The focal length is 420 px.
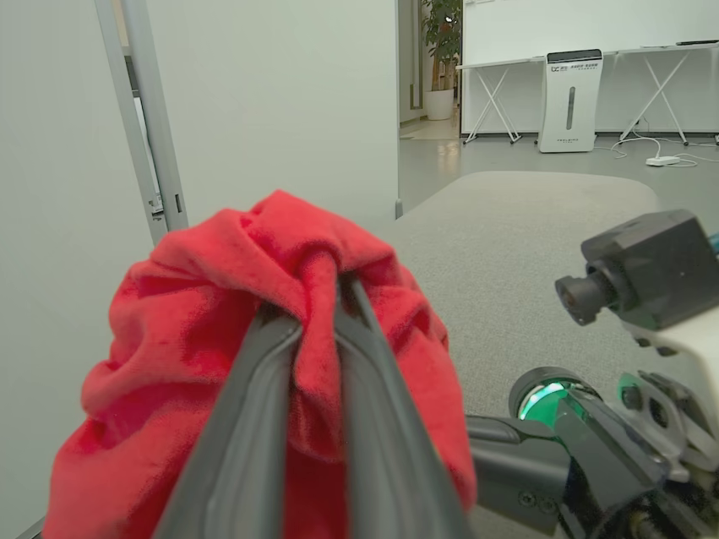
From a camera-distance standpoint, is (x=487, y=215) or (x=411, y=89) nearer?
(x=487, y=215)

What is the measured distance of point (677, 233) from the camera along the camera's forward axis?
0.138 m

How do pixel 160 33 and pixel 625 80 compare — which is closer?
pixel 160 33

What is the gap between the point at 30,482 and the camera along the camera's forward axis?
0.571 meters

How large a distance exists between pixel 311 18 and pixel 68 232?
773mm

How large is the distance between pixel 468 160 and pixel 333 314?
357.0 centimetres

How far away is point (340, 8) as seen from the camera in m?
1.079

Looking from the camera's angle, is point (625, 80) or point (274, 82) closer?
point (274, 82)

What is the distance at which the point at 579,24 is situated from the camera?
326.1cm

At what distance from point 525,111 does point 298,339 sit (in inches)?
165.79

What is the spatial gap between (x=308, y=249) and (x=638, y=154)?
12.277 ft

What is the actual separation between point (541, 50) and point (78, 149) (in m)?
3.839

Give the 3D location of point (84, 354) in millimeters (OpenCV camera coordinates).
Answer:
(-439, 138, 615)

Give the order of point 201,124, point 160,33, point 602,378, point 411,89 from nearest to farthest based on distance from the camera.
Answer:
1. point 602,378
2. point 160,33
3. point 201,124
4. point 411,89

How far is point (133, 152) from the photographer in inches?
25.04

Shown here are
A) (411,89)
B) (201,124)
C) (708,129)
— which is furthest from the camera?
(411,89)

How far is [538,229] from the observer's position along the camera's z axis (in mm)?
841

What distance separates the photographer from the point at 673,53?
3.122 m

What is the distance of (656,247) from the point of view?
139 mm

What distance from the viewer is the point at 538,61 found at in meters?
3.349

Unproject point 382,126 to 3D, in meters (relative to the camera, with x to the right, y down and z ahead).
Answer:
(0.078, -0.484, 1.388)

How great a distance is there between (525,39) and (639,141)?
4.002 ft

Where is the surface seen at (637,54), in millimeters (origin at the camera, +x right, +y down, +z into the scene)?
(2080, -1614, 3217)
